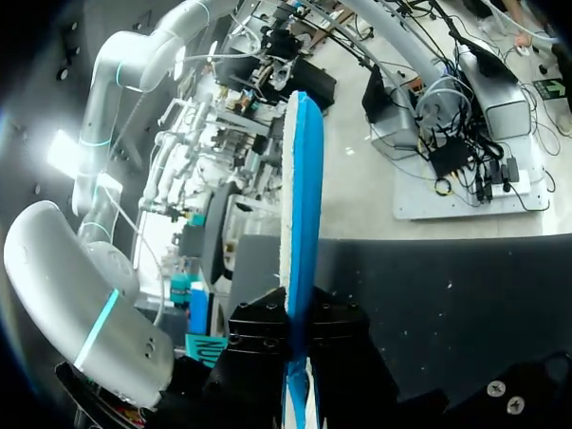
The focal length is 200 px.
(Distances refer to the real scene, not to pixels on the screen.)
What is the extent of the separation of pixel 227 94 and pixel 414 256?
8.353 ft

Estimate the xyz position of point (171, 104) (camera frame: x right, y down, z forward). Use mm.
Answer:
(-1182, -1103, 1568)

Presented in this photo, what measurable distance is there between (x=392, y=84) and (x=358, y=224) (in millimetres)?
847

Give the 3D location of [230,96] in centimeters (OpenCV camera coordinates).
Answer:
(-70.3, -146.5, 212.3)

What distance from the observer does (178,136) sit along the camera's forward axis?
128.5 centimetres

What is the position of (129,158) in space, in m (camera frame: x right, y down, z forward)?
(-3.676, -1.303, 3.485)

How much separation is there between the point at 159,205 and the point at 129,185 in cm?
376.0

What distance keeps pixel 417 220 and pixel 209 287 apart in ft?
4.509

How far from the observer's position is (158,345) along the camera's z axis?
0.124m

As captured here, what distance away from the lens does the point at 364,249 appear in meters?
0.232

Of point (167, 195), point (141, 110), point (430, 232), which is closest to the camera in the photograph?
point (430, 232)

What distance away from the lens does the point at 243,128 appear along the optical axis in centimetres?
199.7

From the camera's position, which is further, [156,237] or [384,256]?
[156,237]

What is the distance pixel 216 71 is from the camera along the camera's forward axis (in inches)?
67.69

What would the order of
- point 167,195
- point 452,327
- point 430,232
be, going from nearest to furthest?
1. point 452,327
2. point 430,232
3. point 167,195

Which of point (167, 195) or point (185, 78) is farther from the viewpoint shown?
point (185, 78)

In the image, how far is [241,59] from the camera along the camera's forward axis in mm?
1556

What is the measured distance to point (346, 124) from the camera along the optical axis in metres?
1.558

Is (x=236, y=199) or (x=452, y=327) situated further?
(x=236, y=199)

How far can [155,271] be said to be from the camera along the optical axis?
379.8 centimetres

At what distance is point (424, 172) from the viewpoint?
0.764 metres

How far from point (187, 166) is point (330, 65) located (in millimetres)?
2275

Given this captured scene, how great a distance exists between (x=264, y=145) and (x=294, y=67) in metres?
1.014
